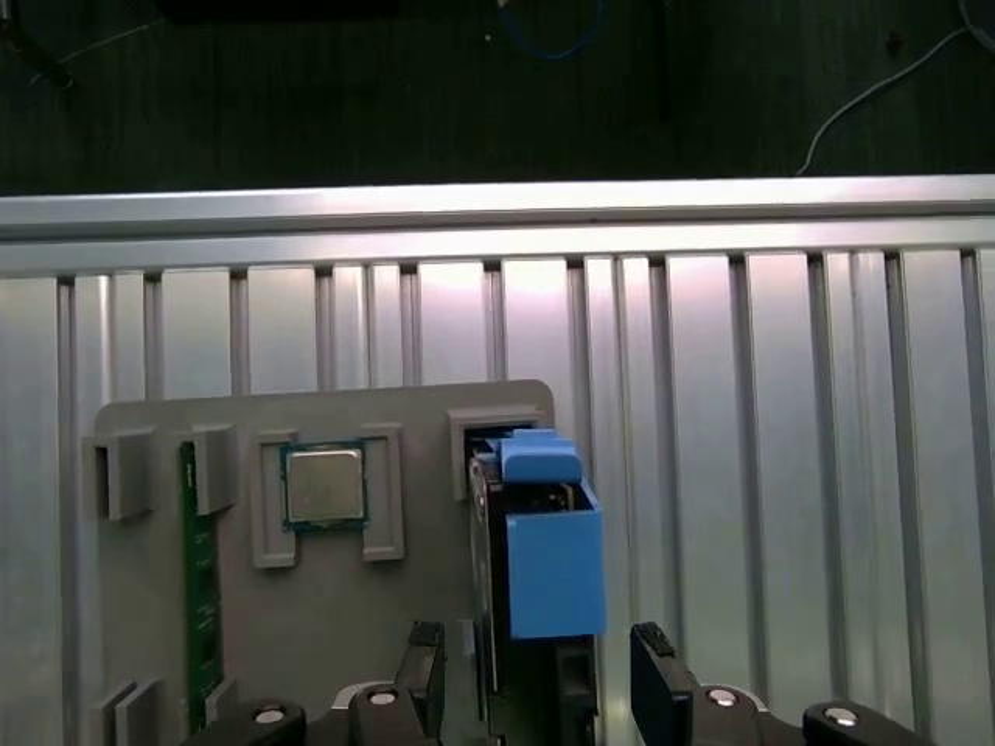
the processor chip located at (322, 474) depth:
26.2 cm
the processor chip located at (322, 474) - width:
3.4 cm
